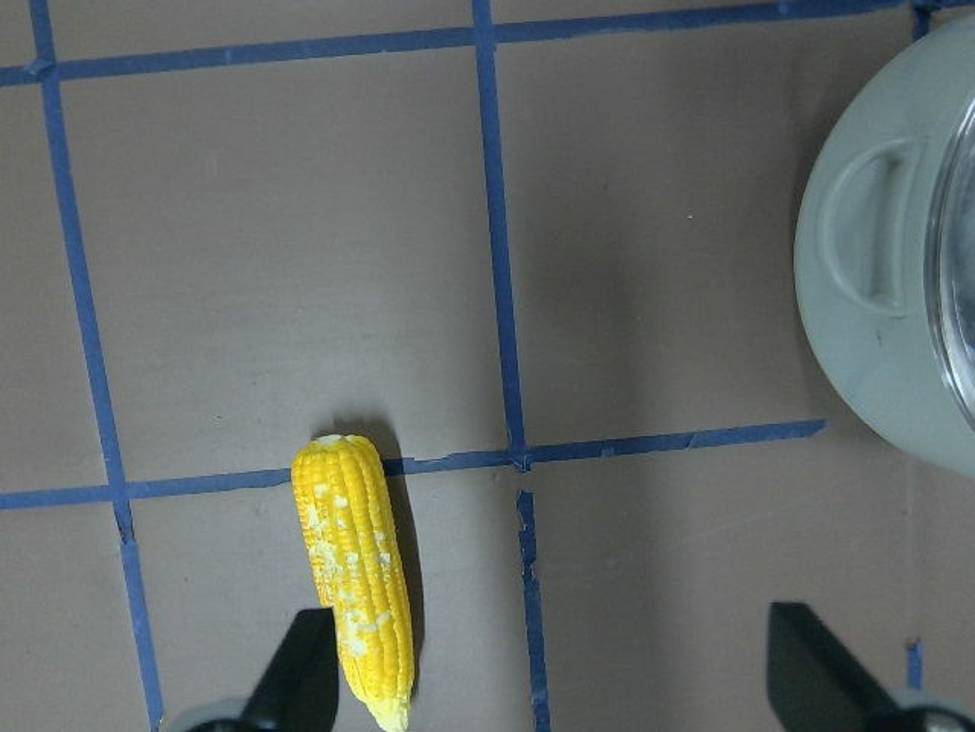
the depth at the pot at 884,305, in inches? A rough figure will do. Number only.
11
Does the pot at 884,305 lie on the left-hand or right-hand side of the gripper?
right
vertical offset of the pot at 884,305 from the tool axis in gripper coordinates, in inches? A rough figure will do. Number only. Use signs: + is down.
-3
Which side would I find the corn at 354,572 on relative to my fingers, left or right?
left
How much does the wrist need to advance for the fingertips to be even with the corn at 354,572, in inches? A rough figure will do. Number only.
8
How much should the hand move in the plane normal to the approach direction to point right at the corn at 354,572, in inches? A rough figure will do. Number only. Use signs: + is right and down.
[-3, 3]
